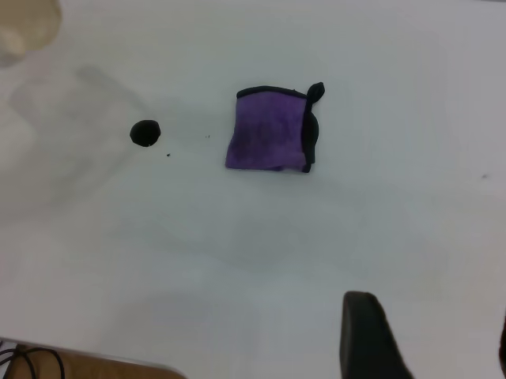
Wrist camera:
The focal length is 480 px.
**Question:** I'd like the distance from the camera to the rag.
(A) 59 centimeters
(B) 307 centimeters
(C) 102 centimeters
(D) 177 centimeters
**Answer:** A

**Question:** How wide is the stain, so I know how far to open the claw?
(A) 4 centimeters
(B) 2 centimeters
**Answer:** A

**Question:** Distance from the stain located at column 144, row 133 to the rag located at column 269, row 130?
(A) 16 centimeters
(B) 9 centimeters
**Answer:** A

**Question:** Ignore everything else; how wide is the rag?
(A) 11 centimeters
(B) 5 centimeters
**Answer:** A

